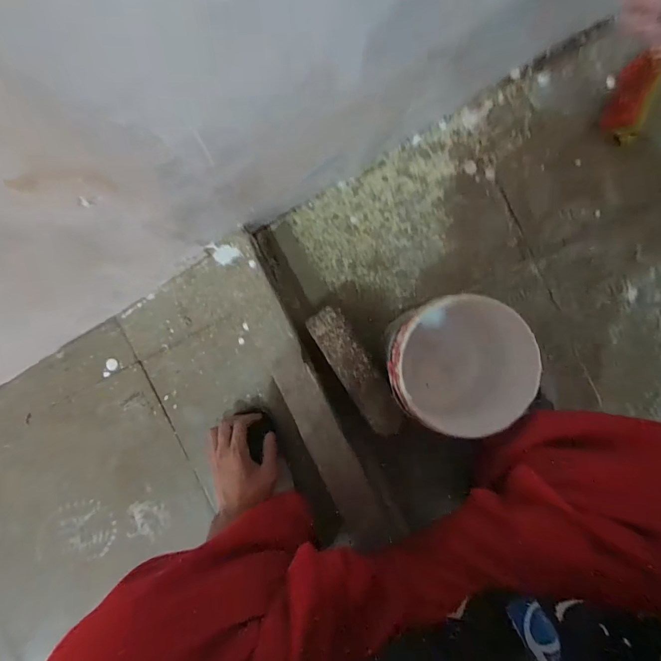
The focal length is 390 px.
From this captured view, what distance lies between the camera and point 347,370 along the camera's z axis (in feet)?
1.848

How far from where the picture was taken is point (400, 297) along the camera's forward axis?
2.181 feet

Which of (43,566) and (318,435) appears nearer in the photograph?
(318,435)

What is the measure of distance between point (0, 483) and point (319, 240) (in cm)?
67.0

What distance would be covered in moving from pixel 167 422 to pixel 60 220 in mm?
386

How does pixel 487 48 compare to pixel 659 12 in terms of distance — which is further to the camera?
pixel 487 48

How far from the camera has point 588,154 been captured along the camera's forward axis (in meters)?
0.660

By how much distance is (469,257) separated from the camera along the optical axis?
26.56 inches

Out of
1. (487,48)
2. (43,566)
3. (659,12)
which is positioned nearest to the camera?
(659,12)

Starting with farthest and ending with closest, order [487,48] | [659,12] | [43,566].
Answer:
[43,566]
[487,48]
[659,12]

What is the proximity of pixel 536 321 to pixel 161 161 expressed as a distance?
24.53 inches

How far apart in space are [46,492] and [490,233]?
0.863 metres

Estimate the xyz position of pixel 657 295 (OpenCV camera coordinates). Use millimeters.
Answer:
(566, -60, 668)

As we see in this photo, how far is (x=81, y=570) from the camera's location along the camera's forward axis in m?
0.626

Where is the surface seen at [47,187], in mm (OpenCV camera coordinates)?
(-221, -112, 301)

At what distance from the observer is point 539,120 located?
0.658m

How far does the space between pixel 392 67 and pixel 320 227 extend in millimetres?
274

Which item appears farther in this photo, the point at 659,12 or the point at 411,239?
the point at 411,239

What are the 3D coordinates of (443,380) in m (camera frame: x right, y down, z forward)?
(0.191, 0.084, 0.649)

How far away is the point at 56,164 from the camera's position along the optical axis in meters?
0.286

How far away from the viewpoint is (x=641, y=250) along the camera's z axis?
0.661m

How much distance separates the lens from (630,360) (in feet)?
2.195

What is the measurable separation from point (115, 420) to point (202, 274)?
28.0cm
